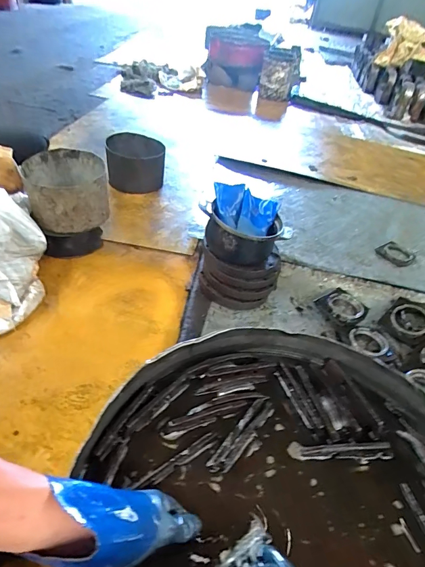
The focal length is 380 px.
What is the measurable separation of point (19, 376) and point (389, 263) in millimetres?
1414

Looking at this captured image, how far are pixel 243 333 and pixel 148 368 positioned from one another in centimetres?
17.8

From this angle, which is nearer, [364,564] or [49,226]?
[364,564]

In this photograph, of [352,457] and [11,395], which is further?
[11,395]

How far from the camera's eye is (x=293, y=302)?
132.6 centimetres

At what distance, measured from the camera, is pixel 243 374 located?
63.5 centimetres

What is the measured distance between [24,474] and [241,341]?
0.406 m

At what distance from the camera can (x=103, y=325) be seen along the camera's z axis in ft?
3.824

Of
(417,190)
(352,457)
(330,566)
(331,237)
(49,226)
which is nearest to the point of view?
(330,566)

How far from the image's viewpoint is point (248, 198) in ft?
4.028

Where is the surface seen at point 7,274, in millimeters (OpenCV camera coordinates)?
(-606, -25, 1103)

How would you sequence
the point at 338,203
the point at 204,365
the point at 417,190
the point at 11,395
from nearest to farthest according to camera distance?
the point at 204,365 < the point at 11,395 < the point at 338,203 < the point at 417,190

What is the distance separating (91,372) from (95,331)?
157 mm

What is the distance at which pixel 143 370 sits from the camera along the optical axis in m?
0.573

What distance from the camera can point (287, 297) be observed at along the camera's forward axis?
1.341m

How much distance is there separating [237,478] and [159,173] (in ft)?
4.870

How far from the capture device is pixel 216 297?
1.237m

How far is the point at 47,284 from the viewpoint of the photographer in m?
1.247

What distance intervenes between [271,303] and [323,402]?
68.9 centimetres

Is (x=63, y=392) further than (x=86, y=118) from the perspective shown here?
No

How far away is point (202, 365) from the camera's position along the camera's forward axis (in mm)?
637

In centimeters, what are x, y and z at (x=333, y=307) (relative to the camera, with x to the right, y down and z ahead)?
(41.3, 8.2, 129.5)

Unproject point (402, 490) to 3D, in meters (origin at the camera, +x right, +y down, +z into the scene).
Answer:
(0.271, 0.297, 0.536)
